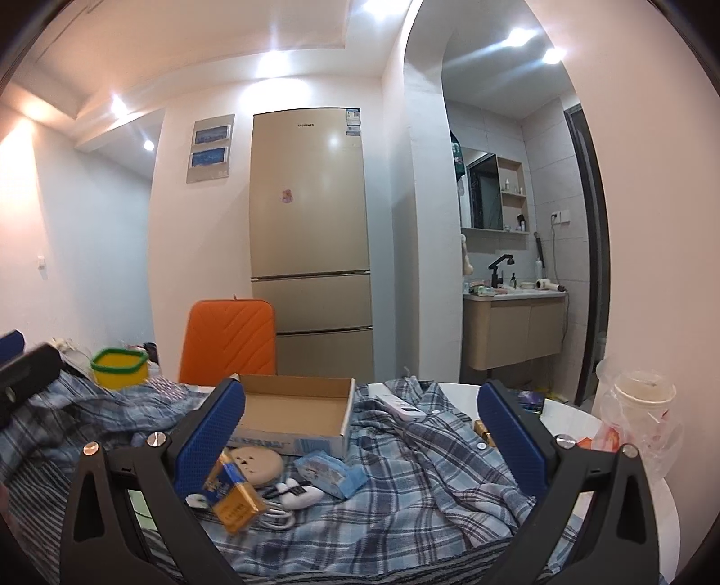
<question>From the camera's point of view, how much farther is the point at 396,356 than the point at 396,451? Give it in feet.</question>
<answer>4.8 ft</answer>
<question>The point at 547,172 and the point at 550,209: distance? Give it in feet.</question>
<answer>1.0 ft</answer>
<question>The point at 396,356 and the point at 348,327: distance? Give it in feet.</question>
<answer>2.3 ft</answer>
